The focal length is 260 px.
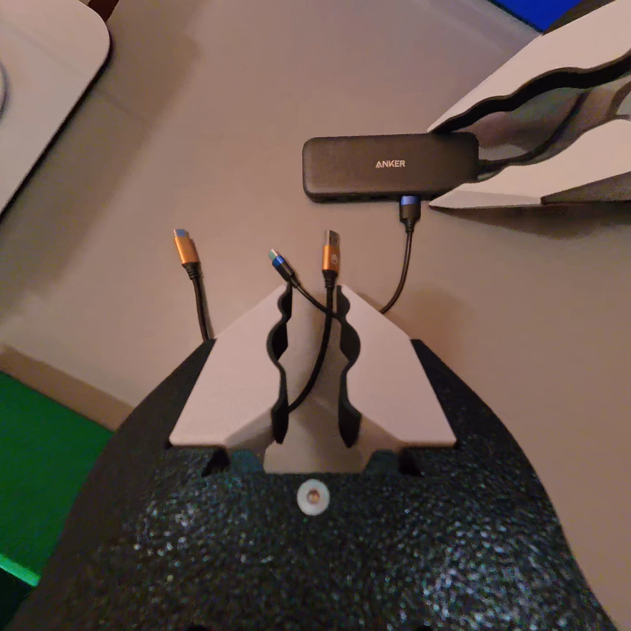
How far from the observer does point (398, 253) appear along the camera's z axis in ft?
0.65

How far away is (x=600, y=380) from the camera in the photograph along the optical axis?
0.624 ft

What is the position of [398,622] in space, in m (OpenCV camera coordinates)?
(0.012, 0.043, 0.037)

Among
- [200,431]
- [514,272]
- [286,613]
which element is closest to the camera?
[286,613]

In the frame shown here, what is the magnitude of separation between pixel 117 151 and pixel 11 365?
0.19m

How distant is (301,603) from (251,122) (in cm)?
25.7

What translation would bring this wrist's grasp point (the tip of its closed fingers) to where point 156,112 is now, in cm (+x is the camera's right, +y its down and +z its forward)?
(-12.4, -14.4, 5.4)

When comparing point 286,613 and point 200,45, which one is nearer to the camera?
point 286,613

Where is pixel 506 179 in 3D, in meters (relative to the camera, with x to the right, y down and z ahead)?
(0.110, -0.079, 0.153)

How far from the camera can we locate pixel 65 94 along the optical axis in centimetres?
20.5

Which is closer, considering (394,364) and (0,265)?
(394,364)

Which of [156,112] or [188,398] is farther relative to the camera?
[156,112]

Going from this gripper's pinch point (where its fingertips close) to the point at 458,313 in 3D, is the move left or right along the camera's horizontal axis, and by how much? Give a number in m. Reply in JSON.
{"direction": "right", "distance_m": 0.105}

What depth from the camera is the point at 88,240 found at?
8.15 inches

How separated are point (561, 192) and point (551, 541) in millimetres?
162

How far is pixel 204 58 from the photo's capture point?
8.11 inches

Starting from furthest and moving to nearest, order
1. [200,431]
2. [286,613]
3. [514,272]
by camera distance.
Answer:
[514,272]
[200,431]
[286,613]

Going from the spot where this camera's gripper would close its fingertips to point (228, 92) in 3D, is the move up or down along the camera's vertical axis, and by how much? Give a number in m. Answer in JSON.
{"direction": "up", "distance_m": 0.158}

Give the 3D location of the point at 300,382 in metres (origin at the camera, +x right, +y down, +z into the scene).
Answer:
(-0.011, 0.051, 0.199)

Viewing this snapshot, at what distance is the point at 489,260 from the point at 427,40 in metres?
0.17

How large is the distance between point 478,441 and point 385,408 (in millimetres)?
23

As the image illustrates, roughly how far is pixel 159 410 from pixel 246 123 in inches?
8.64

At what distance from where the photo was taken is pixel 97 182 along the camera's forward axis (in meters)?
0.21

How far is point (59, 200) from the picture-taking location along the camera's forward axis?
8.20 inches

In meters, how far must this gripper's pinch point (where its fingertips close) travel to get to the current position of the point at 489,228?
0.14

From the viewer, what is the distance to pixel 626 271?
0.19 m

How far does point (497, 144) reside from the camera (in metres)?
0.20
